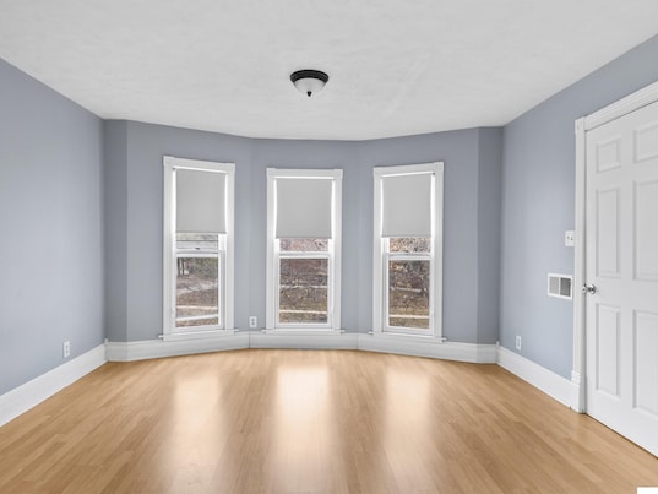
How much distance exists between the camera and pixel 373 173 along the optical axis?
19.1ft

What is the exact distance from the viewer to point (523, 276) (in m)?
4.79

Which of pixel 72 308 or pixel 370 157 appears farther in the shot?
pixel 370 157

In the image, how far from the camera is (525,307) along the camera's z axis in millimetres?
4750

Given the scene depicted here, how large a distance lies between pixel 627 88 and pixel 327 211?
347cm

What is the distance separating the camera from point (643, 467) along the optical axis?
2838mm

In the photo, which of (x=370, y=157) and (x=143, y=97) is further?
(x=370, y=157)

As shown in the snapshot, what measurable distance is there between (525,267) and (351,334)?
228cm

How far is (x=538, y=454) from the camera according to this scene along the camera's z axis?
297cm

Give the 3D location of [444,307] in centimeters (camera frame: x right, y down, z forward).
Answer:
(138, 72, 550)

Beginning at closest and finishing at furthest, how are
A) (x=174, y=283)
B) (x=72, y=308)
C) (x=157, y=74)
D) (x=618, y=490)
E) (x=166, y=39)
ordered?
1. (x=618, y=490)
2. (x=166, y=39)
3. (x=157, y=74)
4. (x=72, y=308)
5. (x=174, y=283)

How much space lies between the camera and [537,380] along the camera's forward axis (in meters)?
4.42

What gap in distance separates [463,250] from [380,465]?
321cm

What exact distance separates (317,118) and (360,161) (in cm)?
116

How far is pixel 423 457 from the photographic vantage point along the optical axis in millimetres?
2875

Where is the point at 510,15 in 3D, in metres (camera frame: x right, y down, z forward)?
(1.09, -1.40, 2.75)

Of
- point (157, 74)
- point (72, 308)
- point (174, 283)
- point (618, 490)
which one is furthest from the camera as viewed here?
point (174, 283)

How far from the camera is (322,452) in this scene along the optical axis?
9.54 feet

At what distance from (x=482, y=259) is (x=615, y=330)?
202 centimetres

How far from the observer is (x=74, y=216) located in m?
4.46

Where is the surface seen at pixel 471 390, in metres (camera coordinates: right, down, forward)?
(1.33, 1.34, 4.27)

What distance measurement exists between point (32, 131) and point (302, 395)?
324cm

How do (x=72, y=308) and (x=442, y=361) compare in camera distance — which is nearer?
(x=72, y=308)
